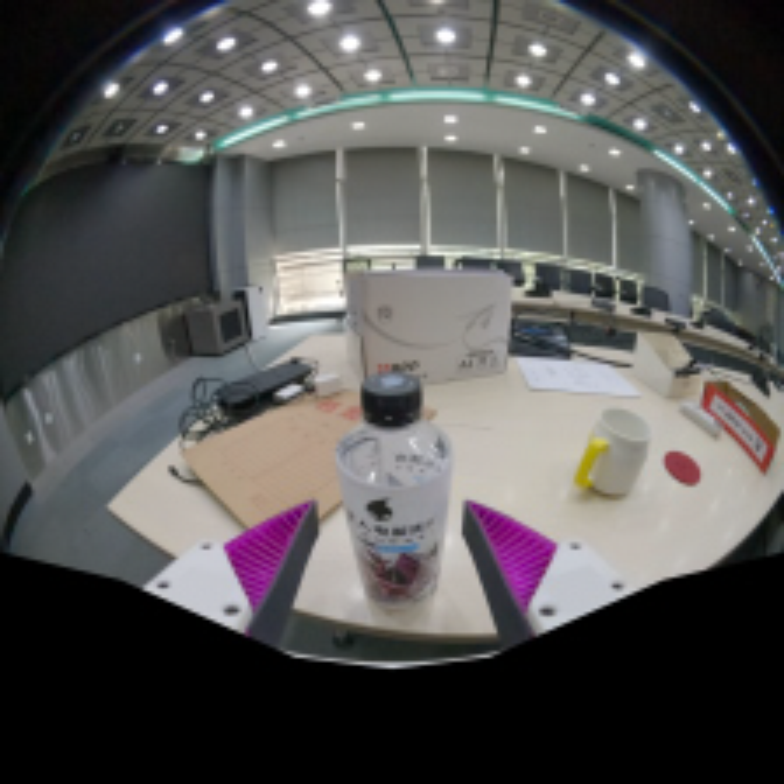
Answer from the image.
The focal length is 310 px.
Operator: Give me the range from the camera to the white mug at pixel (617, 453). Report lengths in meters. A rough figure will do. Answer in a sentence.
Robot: The camera is separated from the white mug at pixel (617, 453) by 0.27 meters.
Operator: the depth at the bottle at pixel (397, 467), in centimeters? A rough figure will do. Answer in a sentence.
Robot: In camera coordinates, the bottle at pixel (397, 467) has a depth of 15 centimeters.
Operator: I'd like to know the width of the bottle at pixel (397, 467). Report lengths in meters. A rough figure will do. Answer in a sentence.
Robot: The bottle at pixel (397, 467) measures 0.05 meters across.
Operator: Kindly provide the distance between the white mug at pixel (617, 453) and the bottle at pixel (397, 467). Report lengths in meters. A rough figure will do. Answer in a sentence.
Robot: As the crow flies, the white mug at pixel (617, 453) to the bottle at pixel (397, 467) is 0.28 meters.
